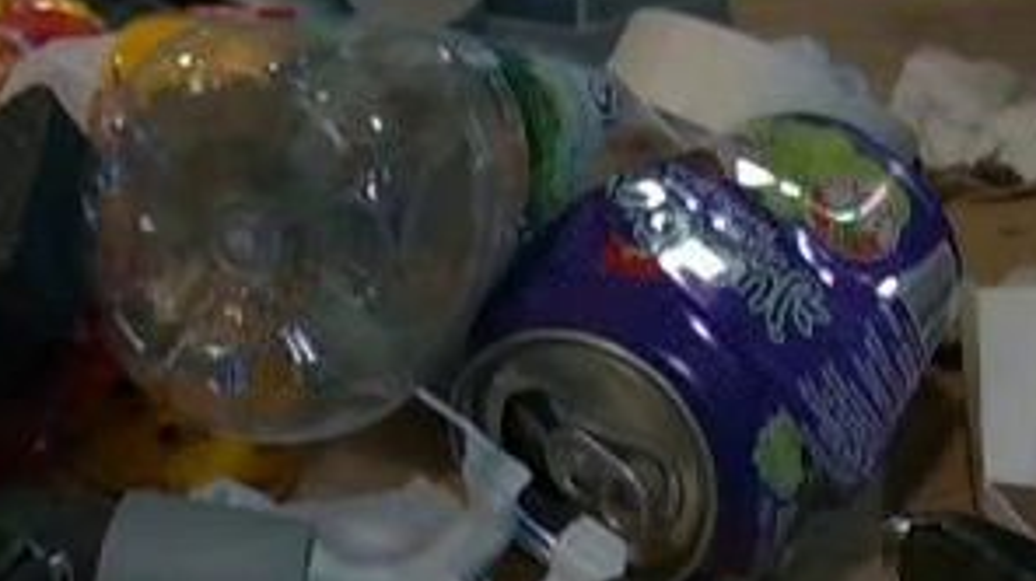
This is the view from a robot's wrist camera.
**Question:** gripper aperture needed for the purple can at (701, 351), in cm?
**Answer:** 7 centimeters

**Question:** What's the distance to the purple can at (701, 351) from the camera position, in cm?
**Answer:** 23 centimeters

